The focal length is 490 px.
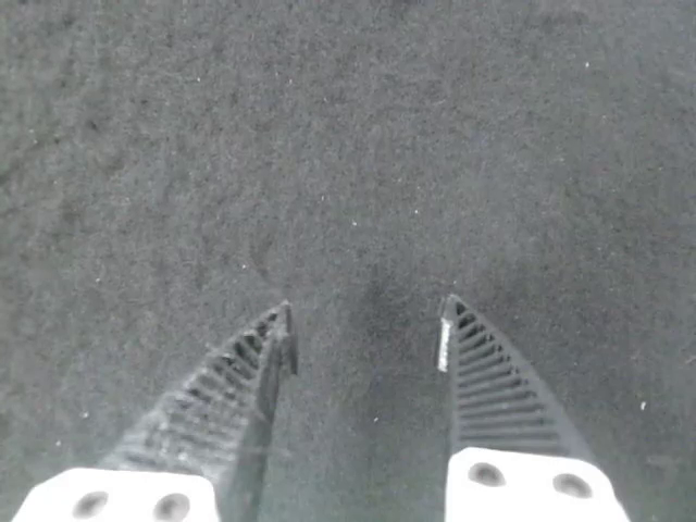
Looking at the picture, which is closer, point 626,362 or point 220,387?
point 220,387

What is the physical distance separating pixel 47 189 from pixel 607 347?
190 mm

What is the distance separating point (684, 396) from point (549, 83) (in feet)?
0.371

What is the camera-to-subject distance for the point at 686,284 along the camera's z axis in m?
0.163

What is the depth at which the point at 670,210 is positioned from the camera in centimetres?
16.8

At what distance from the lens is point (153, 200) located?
0.165m

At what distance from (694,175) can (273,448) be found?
167 mm

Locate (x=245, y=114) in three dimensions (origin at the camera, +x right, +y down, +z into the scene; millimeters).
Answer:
(-33, -48, 171)

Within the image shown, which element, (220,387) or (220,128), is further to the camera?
(220,128)

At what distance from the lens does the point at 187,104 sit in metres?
0.171

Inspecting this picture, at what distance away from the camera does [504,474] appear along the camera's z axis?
2.96 inches

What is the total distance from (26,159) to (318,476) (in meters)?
0.141

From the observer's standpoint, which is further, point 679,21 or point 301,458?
point 679,21

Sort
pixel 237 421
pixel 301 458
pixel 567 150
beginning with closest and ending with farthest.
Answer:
pixel 237 421, pixel 301 458, pixel 567 150

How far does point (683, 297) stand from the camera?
0.163 m

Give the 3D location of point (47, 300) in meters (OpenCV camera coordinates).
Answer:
(-0.094, 0.015, 0.158)

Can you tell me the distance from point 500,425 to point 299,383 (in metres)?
0.078

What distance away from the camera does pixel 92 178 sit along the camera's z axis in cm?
16.6

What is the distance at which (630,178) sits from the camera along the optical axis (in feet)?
0.556

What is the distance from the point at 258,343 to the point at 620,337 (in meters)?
0.118

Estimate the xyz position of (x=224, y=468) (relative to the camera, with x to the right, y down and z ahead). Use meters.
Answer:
(-0.019, 0.035, 0.081)

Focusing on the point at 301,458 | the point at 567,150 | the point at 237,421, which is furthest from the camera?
the point at 567,150

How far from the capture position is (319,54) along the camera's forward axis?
176 mm
